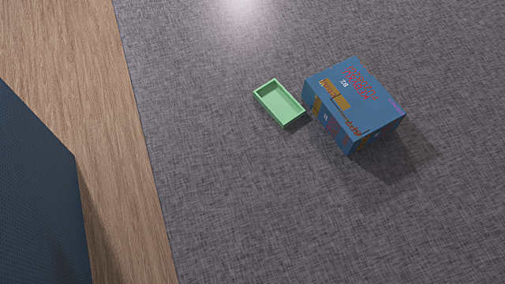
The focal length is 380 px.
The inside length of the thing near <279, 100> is 6.9 cm.
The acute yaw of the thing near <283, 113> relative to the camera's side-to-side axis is 53°.
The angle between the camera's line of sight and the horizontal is 63°.
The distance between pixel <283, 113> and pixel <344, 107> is 9.3 cm.
